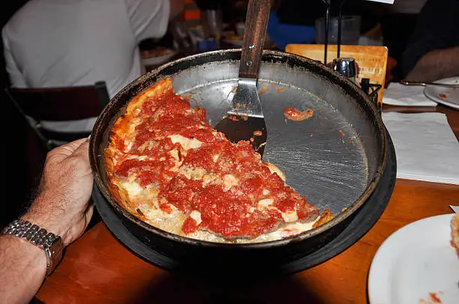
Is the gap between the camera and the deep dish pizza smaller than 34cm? no
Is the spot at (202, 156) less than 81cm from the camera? yes
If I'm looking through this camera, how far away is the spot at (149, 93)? Approximately 58.7cm.
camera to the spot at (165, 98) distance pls 58.9cm or so.
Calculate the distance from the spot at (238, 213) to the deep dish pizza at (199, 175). ~6.6cm
